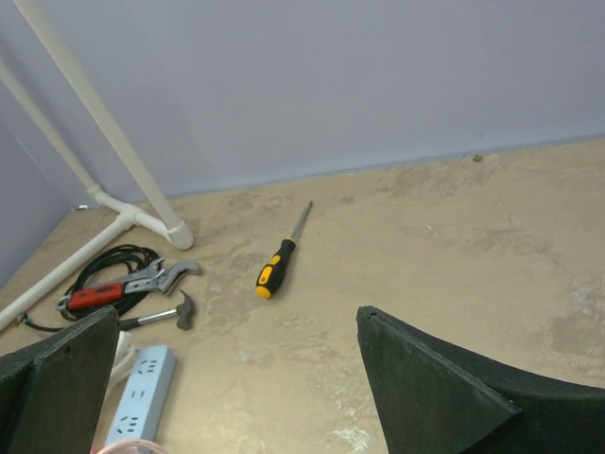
**Range to the grey power strip at column 136, row 420?**
0.440 meters

**Sideways move to line up with the grey power strip at column 136, row 420, please.**
left 0.113 meters

